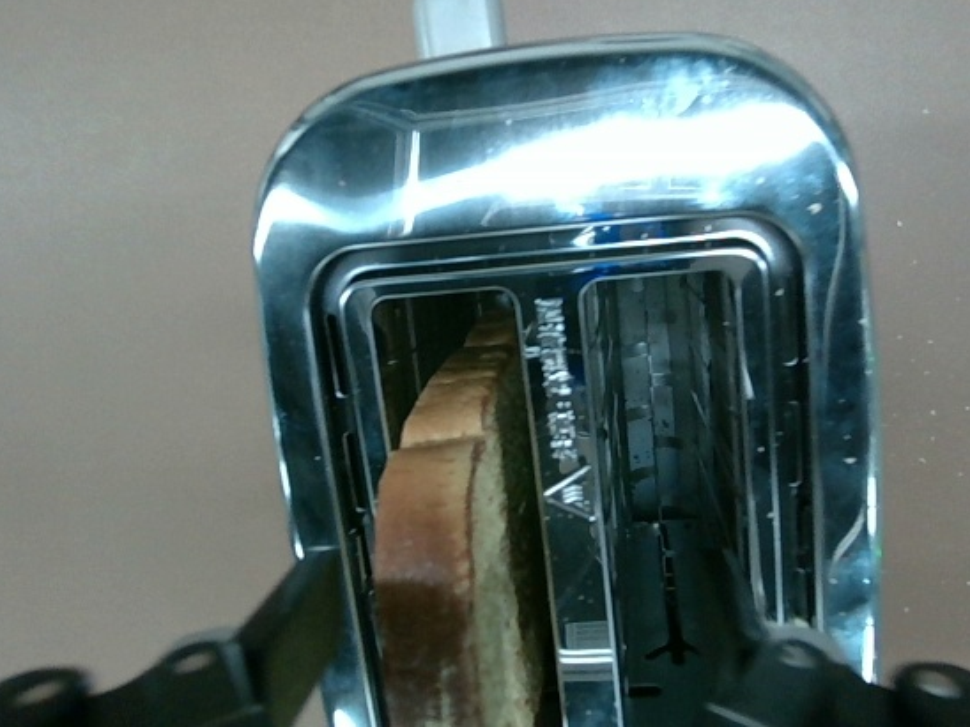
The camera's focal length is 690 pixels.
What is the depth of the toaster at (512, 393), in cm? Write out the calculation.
Actual span ≈ 14.8 cm
Opposite edges: (275, 419), (873, 356)
Apparent span = √((873 - 275)² + (419 - 356)²) = 601 px
Distance = focal length · actual span / apparent span = 690 · 14.8 / 601 = 17.0 cm
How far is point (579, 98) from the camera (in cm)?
15.4
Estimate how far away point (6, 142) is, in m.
0.357
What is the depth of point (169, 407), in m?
0.375
